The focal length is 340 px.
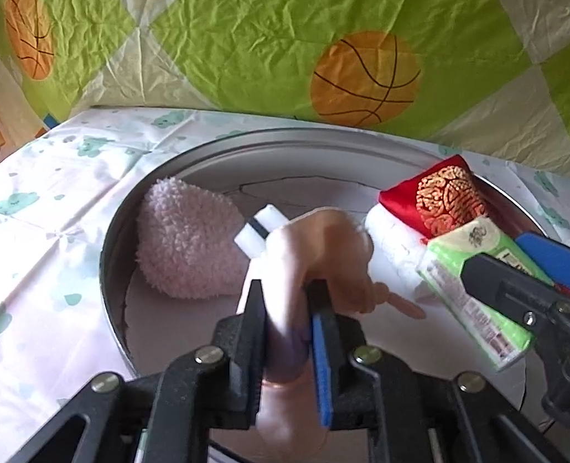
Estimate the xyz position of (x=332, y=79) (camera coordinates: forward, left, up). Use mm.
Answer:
(402, -62, 195)

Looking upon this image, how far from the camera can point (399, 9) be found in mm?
326

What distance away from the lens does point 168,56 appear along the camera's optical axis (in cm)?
40.0

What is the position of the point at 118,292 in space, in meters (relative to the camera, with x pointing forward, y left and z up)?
(0.158, 0.086, -0.033)

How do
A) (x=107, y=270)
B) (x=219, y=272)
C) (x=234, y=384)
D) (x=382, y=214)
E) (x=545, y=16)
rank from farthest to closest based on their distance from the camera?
(x=545, y=16)
(x=382, y=214)
(x=219, y=272)
(x=107, y=270)
(x=234, y=384)

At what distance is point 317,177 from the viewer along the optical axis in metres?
0.297

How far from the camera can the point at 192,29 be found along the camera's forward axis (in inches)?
14.67

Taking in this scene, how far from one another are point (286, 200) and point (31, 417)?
0.809 ft

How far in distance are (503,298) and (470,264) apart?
2.1 centimetres

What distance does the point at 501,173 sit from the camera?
407 mm

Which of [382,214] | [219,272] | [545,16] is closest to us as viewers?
[219,272]

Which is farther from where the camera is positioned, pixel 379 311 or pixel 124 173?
pixel 124 173

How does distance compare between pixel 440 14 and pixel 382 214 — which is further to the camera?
pixel 440 14

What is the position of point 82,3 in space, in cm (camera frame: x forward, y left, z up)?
(34.2, 29.8, 32.5)

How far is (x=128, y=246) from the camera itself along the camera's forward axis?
17.0 cm

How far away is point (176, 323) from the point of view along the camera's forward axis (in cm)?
17.7

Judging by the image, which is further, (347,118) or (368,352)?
(347,118)

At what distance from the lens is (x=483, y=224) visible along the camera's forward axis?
0.471 feet

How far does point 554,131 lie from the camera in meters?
0.407

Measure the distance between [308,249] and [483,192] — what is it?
0.182 meters

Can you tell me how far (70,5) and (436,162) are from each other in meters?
0.533

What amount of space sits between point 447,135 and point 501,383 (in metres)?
0.393

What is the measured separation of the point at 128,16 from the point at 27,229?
322 mm
